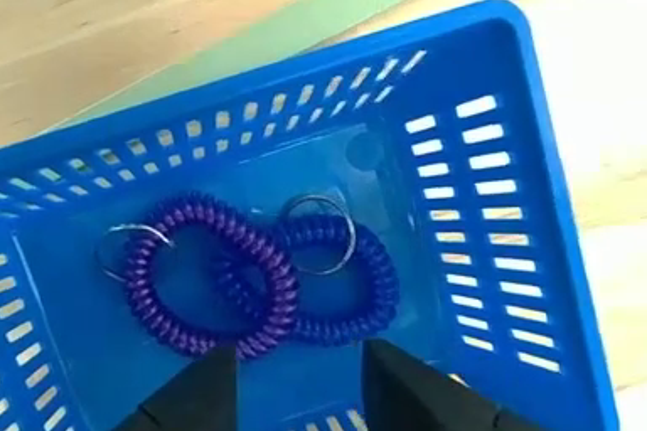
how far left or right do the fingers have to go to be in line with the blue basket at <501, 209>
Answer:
Just about 2.1 in right.
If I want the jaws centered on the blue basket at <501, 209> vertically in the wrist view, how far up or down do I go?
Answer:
0.8 in up.
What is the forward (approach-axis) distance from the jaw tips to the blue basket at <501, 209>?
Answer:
1.5 in or so.
